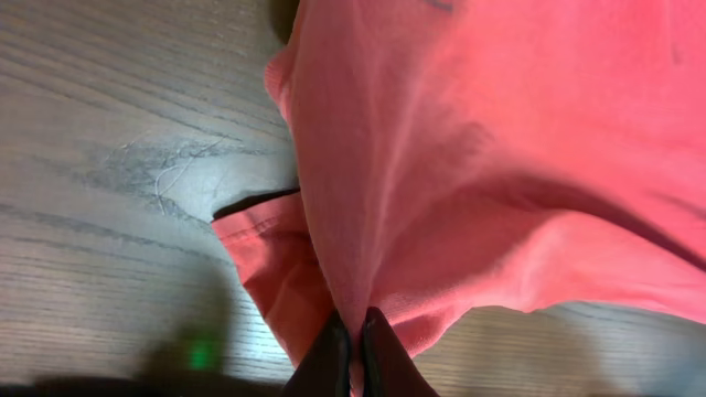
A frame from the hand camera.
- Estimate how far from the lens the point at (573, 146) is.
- Roughly 0.248m
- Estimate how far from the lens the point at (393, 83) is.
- Roughly 0.198m
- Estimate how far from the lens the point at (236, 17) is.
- Roughly 0.192m
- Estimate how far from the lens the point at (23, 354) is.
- Roughly 0.234m
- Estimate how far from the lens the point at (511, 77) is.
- Roughly 0.220m
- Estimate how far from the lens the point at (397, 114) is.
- Roughly 0.204m
